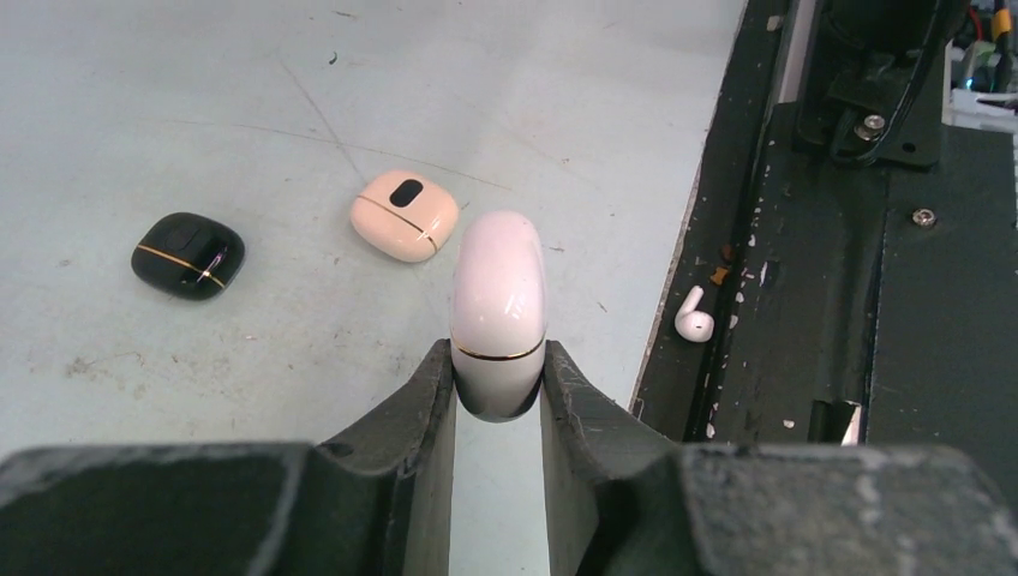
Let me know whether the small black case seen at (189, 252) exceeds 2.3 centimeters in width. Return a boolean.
true
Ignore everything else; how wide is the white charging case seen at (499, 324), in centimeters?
2.1 centimeters
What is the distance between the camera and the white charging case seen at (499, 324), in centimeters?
11.2 centimeters
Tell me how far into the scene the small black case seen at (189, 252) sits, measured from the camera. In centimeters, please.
26.0 centimeters
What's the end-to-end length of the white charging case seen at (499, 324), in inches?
2.1 inches
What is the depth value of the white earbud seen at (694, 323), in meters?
0.251 meters
